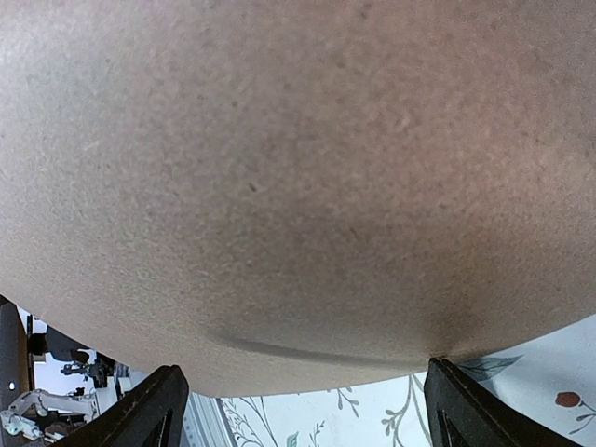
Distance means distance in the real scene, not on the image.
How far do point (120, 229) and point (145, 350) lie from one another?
0.106 metres

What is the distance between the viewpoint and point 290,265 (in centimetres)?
6.5

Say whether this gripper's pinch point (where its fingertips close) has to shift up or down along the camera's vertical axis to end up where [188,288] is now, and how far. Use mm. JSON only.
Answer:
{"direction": "up", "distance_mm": 35}

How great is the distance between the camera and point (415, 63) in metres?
0.033

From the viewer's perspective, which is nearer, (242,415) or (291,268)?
(291,268)

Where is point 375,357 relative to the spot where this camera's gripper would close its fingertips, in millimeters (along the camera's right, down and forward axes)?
(24, -6, 6)

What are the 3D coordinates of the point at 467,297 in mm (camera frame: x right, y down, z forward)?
(39, 18, 66)

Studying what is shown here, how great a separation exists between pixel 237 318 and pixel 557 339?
98 millimetres

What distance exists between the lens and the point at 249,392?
0.179m

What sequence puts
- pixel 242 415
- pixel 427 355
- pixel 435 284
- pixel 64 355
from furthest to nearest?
1. pixel 64 355
2. pixel 242 415
3. pixel 427 355
4. pixel 435 284

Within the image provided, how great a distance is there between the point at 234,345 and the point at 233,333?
1.2cm

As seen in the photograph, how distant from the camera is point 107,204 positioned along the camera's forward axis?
2.37 inches

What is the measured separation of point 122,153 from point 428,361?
0.359 feet

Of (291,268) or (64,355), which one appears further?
(64,355)

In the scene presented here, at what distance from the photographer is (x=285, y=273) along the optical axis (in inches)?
2.66

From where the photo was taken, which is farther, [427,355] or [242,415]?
[242,415]

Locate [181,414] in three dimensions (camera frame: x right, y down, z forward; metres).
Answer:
(-0.041, 0.066, 0.090)

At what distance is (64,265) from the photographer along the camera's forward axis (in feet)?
0.289

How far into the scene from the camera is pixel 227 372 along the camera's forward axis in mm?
144

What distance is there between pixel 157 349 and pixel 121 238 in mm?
92

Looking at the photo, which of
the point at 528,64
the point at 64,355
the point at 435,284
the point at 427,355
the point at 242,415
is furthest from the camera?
the point at 64,355

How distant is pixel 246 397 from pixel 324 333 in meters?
0.149

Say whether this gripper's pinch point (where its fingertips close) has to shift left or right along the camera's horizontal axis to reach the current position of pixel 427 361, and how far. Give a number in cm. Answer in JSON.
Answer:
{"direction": "right", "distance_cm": 4.4}

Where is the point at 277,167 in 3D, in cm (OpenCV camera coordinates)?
(-0.3, -0.8, 4.7)

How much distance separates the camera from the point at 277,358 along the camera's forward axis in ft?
0.371

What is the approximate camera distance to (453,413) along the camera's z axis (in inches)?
2.88

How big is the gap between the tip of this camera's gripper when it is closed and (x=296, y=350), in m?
0.013
